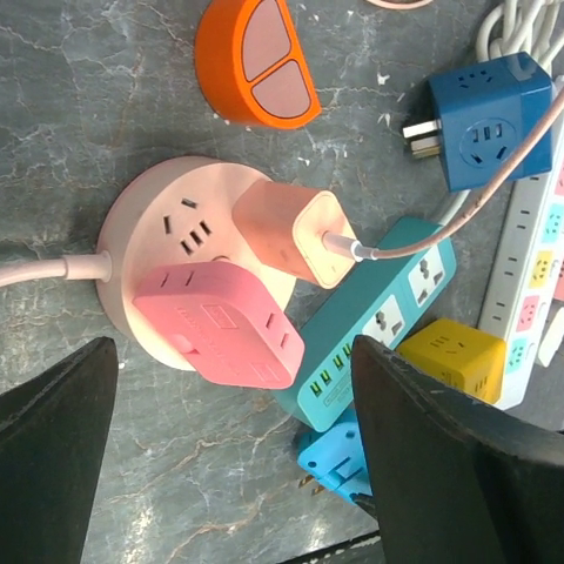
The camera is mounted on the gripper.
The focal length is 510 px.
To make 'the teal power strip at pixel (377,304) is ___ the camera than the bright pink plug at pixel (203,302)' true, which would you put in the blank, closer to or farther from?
farther from
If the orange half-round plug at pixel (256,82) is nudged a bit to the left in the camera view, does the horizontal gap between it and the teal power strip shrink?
no
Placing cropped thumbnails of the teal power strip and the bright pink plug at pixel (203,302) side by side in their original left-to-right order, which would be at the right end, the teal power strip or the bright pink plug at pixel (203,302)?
the teal power strip
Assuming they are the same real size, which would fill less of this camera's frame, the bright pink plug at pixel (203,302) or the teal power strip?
the teal power strip
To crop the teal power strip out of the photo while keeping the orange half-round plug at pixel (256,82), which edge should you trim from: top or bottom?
bottom
